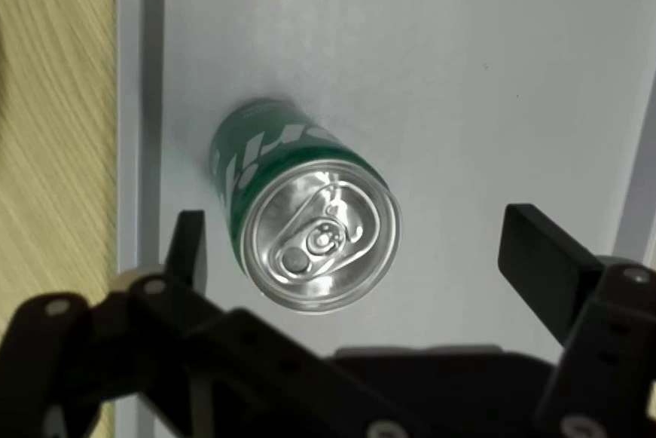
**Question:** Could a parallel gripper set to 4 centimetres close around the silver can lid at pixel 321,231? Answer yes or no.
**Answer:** No

